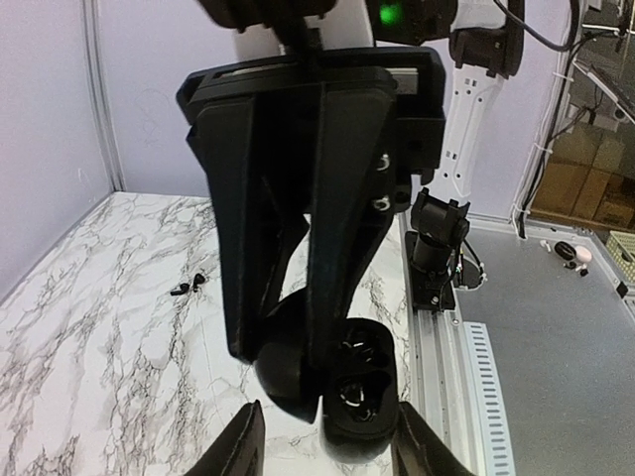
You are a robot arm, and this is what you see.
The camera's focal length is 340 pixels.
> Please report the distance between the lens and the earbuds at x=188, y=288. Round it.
about 49cm
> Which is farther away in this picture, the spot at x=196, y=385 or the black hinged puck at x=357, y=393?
the spot at x=196, y=385
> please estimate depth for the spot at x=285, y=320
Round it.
about 9cm
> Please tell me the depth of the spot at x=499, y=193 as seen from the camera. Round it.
about 68cm
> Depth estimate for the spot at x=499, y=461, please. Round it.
about 29cm
